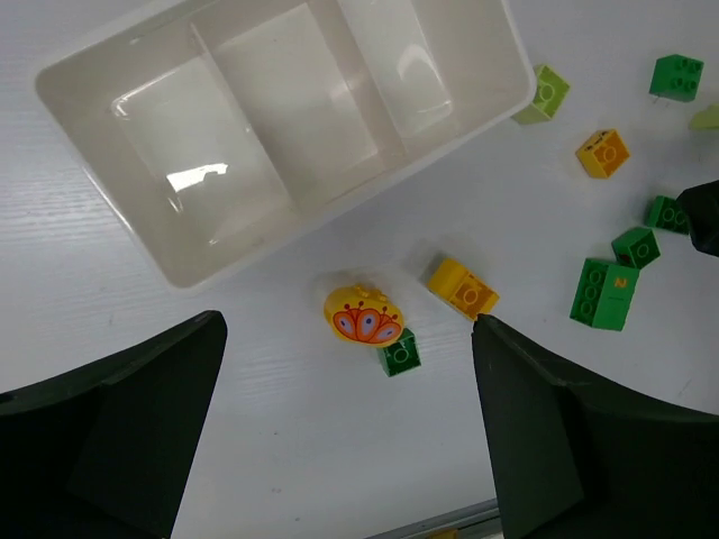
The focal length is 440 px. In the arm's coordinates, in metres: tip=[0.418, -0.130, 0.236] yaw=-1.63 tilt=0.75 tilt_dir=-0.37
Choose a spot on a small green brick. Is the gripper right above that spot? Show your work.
Small green brick: at (398, 358)
Spot straight below the gripper: (278, 247)
Gap right in the image ≈ 0.100 m
Gap up in the image ≈ -0.099 m
Image right, in the arm's axes = (cos(yaw), sin(yaw)) = (cos(-1.63), sin(-1.63)) = (-0.059, -0.998)
Image up, in the arm's axes = (-sin(yaw), cos(yaw)) = (0.998, -0.059)
Move = gap right × image right + gap up × image up = 0.100 × (-0.059, -0.998) + (-0.099) × (0.998, -0.059) = (-0.105, -0.094) m
Target = tip + move = (0.418, -0.130) + (-0.105, -0.094) = (0.313, -0.224) m
Length of the move = √((-0.105)² + (-0.094)²) = 0.141 m
Lined up (within 0.02 m)? 0.141 ≥ 0.02, so no
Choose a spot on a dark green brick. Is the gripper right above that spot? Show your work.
Dark green brick: at (665, 216)
Spot straight below the gripper: (278, 247)
Gap right in the image ≈ 0.374 m
Gap up in the image ≈ 0.024 m
Image right, in the arm's axes = (cos(yaw), sin(yaw)) = (cos(-1.63), sin(-1.63)) = (-0.059, -0.998)
Image up, in the arm's axes = (-sin(yaw), cos(yaw)) = (0.998, -0.059)
Move = gap right × image right + gap up × image up = 0.374 × (-0.059, -0.998) + 0.024 × (0.998, -0.059) = (0.002, -0.375) m
Target = tip + move = (0.418, -0.130) + (0.002, -0.375) = (0.420, -0.505) m
Length of the move = √(0.002² + (-0.375)²) = 0.375 m
Lined up (within 0.02 m)? 0.375 ≥ 0.02, so no
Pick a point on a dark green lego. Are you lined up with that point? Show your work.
Dark green lego: at (677, 73)
Spot straight below the gripper: (278, 247)
Gap right in the image ≈ 0.362 m
Gap up in the image ≈ 0.154 m
Image right, in the arm's axes = (cos(yaw), sin(yaw)) = (cos(-1.63), sin(-1.63)) = (-0.059, -0.998)
Image up, in the arm's axes = (-sin(yaw), cos(yaw)) = (0.998, -0.059)
Move = gap right × image right + gap up × image up = 0.362 × (-0.059, -0.998) + 0.154 × (0.998, -0.059) = (0.132, -0.370) m
Target = tip + move = (0.418, -0.130) + (0.132, -0.370) = (0.550, -0.500) m
Length of the move = √(0.132² + (-0.370)²) = 0.393 m
Lined up (within 0.02 m)? 0.393 ≥ 0.02, so no
